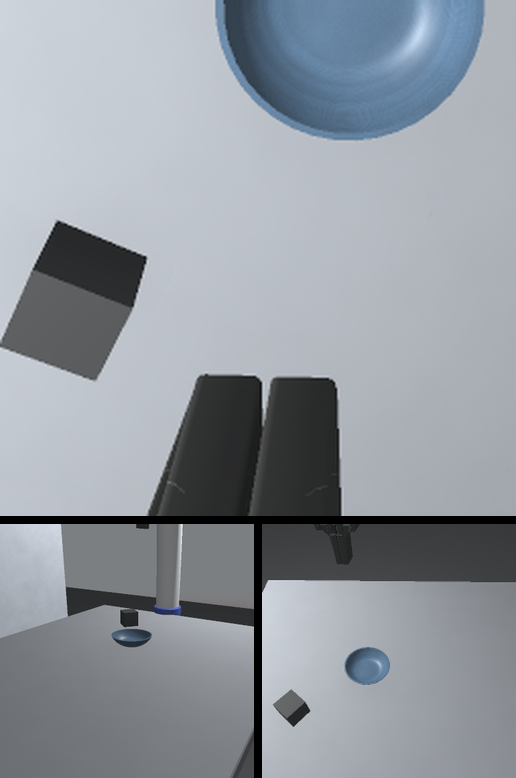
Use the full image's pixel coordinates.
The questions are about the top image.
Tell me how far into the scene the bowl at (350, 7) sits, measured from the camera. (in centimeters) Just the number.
33.8
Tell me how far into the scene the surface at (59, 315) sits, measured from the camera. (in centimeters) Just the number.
36.9
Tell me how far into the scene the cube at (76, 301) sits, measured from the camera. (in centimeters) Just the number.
36.6
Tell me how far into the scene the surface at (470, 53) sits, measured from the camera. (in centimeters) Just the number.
32.4
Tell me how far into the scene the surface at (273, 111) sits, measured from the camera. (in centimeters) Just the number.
33.9
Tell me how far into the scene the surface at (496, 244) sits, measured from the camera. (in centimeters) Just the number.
39.2
